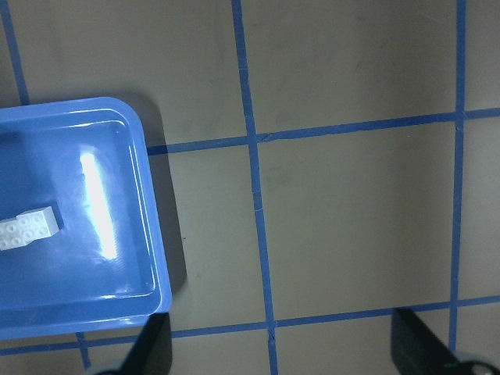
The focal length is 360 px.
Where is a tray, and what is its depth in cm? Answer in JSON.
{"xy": [117, 258], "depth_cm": 44.3}
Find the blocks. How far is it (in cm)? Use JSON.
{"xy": [28, 228], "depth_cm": 41.1}
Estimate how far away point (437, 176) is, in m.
0.429
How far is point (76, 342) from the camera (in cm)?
47.2
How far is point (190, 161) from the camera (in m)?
0.418
